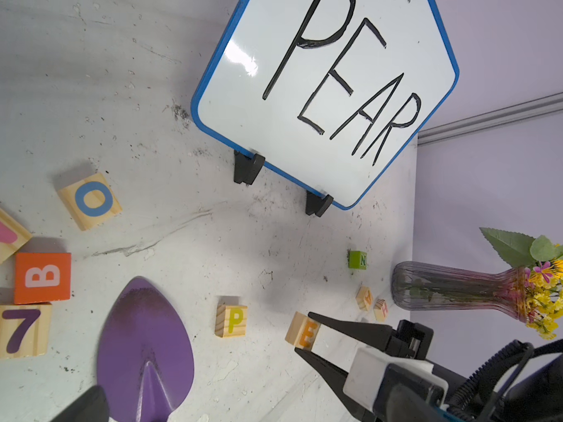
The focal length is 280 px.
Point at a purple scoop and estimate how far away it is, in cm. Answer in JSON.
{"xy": [146, 364], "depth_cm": 21.3}
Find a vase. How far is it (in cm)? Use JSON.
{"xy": [428, 286], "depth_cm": 58.9}
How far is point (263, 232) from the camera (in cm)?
34.1
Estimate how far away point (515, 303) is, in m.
0.496
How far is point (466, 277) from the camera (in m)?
0.552
